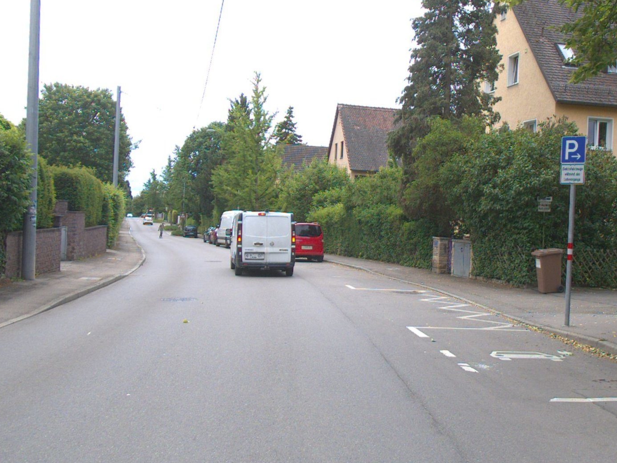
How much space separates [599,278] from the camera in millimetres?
19367

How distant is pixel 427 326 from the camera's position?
12010 mm

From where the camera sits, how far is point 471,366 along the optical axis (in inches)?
328

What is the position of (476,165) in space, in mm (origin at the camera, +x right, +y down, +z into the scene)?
(4867, -1834, 20544)

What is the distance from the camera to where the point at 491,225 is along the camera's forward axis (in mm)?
20456

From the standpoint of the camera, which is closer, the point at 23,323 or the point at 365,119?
the point at 23,323

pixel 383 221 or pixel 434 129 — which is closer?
pixel 434 129

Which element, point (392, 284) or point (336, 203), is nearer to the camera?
point (392, 284)

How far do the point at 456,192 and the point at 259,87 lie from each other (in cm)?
5160

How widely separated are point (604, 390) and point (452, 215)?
18150 millimetres

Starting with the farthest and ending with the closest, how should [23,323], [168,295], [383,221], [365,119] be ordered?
[365,119] > [383,221] > [168,295] > [23,323]

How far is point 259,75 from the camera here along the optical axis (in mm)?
70752

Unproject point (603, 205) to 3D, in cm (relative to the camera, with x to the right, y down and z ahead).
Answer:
(805, -69, 1929)

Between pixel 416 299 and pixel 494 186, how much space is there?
5120 mm

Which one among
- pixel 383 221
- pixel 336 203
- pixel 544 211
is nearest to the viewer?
pixel 544 211

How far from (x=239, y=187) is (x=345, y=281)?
4870 cm

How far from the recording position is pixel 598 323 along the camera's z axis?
11992 mm

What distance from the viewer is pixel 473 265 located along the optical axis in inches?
878

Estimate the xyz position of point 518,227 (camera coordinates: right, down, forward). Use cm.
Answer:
(575, -11, 1946)

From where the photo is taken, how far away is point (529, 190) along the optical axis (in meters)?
18.5

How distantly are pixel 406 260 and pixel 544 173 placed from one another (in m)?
10.5

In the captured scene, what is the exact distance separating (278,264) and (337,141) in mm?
41139

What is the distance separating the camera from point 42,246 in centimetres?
1931
